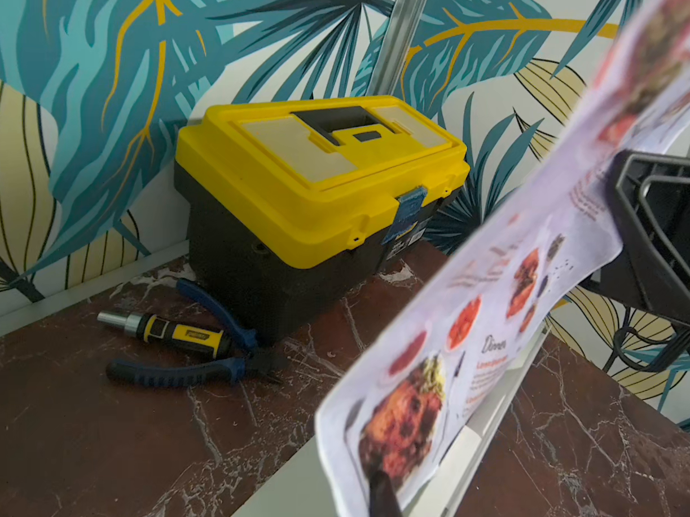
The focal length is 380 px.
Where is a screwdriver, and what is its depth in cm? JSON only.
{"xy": [190, 337], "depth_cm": 35.2}
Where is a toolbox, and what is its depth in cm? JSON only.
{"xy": [315, 185], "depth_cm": 31.5}
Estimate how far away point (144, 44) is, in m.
0.327
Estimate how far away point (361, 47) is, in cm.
59.0
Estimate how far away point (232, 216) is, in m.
0.330
